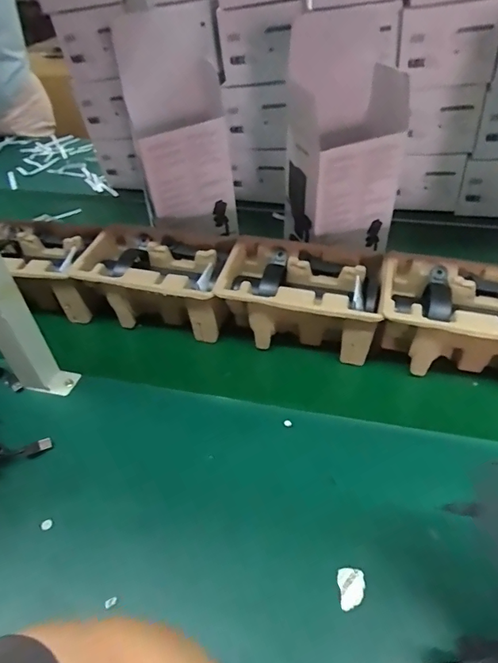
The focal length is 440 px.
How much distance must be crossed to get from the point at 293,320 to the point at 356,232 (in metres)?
0.223

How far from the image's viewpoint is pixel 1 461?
0.521m

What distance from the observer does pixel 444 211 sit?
86.9 cm

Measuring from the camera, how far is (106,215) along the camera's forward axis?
3.275ft

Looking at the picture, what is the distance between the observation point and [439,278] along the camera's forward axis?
23.44 inches

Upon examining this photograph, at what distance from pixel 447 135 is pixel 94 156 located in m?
0.897

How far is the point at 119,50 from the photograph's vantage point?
679mm

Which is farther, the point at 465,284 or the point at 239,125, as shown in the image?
the point at 239,125

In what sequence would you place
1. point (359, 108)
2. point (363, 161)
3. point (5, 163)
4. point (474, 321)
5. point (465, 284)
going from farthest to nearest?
point (5, 163) → point (359, 108) → point (363, 161) → point (465, 284) → point (474, 321)

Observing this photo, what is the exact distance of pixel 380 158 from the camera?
25.60 inches

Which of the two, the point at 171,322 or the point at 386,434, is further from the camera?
the point at 171,322

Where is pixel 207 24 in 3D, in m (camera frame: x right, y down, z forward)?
(-0.073, -0.535, 0.759)

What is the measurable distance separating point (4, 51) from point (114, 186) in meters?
0.652

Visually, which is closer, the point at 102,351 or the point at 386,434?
the point at 386,434

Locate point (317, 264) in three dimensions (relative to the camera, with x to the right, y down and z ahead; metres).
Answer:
(0.101, -0.099, 0.646)

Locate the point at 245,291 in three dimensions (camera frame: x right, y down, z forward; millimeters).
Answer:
(-4, -53, 579)

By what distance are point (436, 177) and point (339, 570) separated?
72.3 cm

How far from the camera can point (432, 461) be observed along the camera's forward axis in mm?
481

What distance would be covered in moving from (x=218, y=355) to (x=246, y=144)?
0.443 metres

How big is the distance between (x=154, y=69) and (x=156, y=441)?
23.87 inches

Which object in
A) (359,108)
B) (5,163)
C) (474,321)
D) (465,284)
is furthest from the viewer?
(5,163)

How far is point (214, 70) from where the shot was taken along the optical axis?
79.0 cm

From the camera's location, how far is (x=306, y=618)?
0.405m
